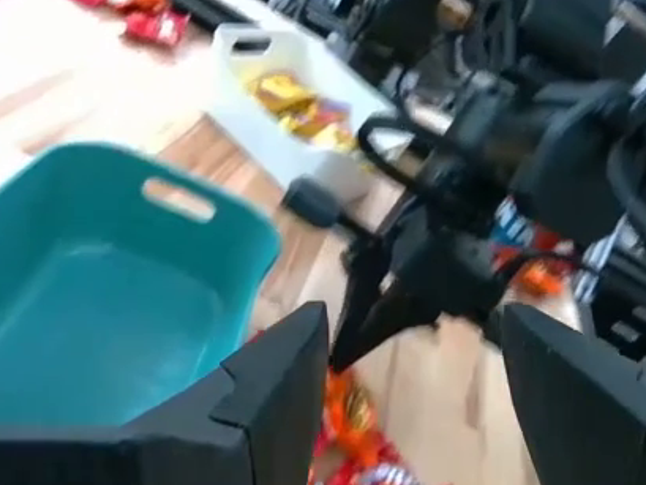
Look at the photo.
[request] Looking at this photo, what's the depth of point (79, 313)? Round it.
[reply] approximately 13 inches
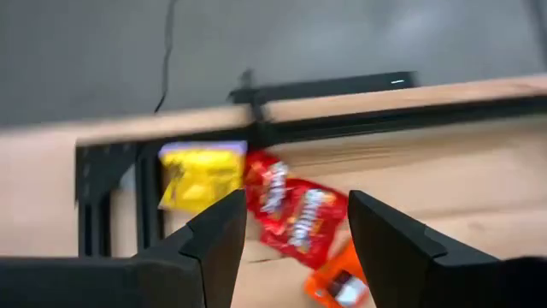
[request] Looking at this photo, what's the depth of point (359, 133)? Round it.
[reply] approximately 11 inches
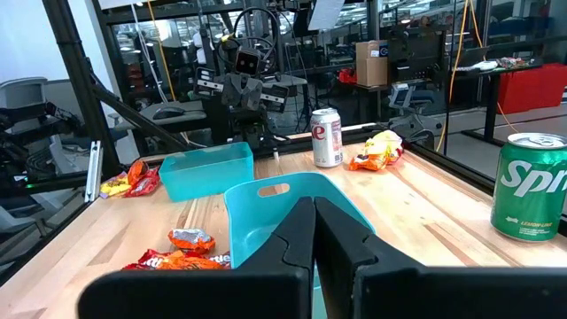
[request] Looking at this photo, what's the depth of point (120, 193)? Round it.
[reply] approximately 25 inches
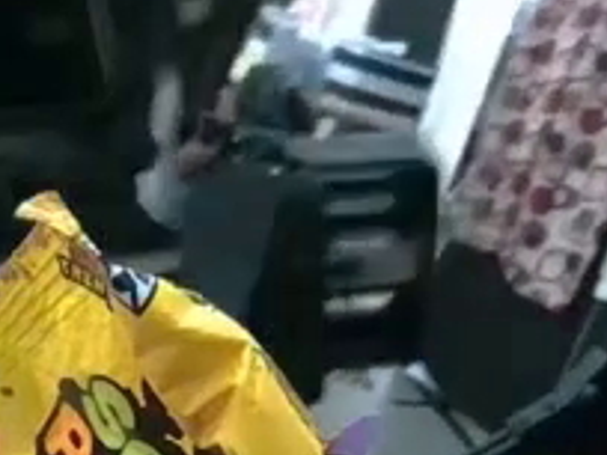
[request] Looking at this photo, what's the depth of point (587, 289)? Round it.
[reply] approximately 135 inches
